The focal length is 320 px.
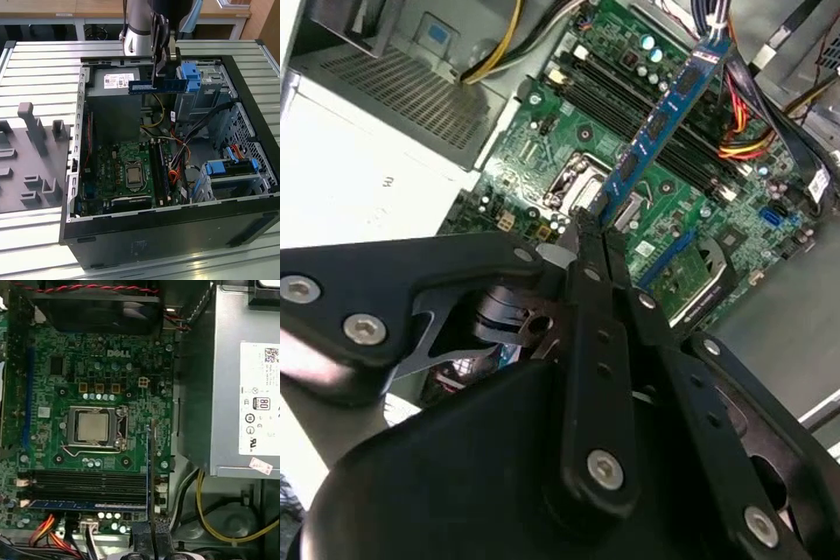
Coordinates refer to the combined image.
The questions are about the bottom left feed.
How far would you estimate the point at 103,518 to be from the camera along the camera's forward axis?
0.36 meters

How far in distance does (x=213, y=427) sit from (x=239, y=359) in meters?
0.05

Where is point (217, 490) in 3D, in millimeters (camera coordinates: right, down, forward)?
(88, 81, 376)

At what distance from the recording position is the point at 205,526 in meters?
0.34

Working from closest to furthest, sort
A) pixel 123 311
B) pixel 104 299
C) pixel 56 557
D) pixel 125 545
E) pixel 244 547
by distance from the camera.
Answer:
pixel 104 299
pixel 123 311
pixel 56 557
pixel 125 545
pixel 244 547

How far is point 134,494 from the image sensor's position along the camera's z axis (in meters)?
0.35

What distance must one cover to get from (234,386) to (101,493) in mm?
199

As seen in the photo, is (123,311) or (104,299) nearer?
(104,299)

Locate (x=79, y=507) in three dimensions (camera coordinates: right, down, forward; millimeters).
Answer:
(-62, 89, 334)

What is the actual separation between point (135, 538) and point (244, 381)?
0.445ft

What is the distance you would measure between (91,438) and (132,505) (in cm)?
8.5

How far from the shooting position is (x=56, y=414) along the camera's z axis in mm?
358

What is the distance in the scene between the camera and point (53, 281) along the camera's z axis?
8.72 inches

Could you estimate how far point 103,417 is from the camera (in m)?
0.35

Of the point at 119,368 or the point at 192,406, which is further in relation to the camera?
the point at 119,368

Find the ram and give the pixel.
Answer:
(149, 475)

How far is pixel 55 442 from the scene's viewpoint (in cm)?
35.8

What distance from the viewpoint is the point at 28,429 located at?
13.83 inches
